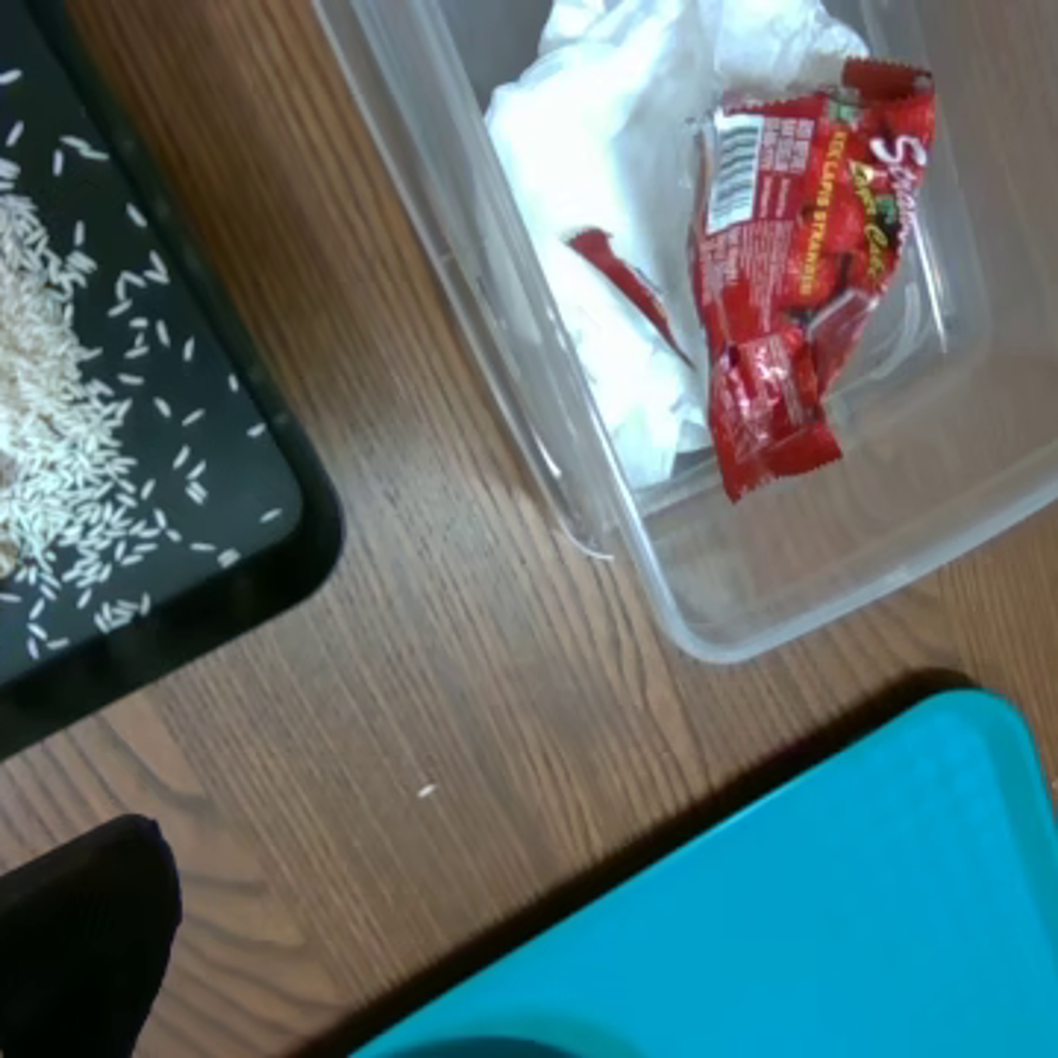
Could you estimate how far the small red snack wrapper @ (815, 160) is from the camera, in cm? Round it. 27
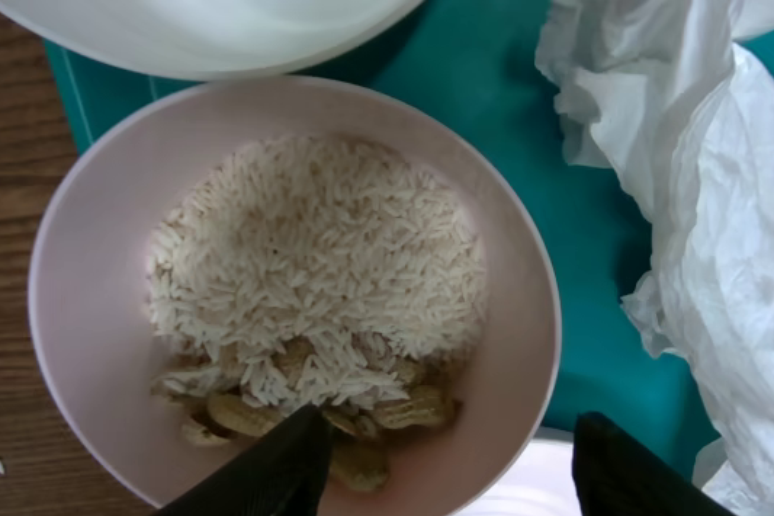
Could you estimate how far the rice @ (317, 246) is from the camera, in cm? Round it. 13
